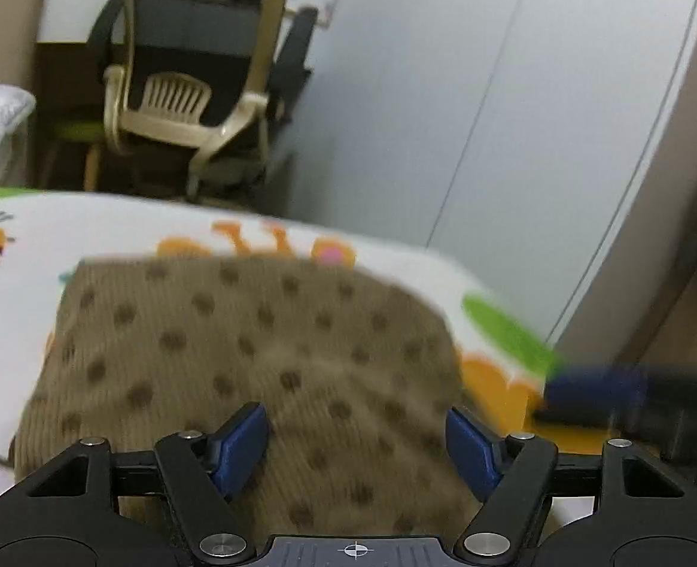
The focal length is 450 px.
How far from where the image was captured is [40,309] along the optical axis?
0.241 meters

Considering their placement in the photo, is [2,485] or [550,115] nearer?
[2,485]

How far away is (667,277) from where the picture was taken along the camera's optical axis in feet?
3.187

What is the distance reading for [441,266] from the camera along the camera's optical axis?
493 millimetres

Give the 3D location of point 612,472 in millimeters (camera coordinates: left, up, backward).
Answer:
(-54, -37, -73)

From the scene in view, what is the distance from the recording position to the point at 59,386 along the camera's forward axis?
0.428ft

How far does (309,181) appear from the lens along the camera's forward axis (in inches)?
59.23

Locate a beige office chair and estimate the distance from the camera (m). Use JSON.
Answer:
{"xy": [197, 67], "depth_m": 1.064}

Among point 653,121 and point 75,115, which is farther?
point 75,115

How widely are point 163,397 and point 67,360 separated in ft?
0.135

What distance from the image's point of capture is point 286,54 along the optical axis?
0.953 metres

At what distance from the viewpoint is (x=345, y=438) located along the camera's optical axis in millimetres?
158

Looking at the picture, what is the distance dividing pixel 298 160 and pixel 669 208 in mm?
1202

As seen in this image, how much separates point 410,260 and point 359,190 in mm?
828

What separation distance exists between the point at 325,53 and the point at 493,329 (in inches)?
50.83

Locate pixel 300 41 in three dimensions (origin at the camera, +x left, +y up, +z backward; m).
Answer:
(0.115, 0.582, -0.955)

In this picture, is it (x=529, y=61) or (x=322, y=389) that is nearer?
(x=322, y=389)

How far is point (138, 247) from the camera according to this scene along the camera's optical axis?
330 mm
